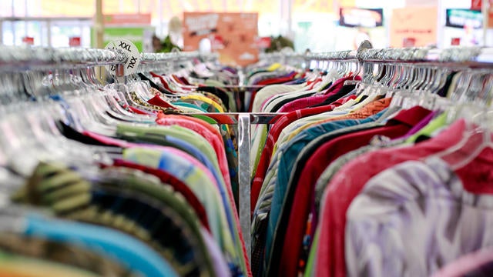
1. Does the size tag @ [129, 53] fit in 0.2ft of space side to side?
A: No
B: Yes
A
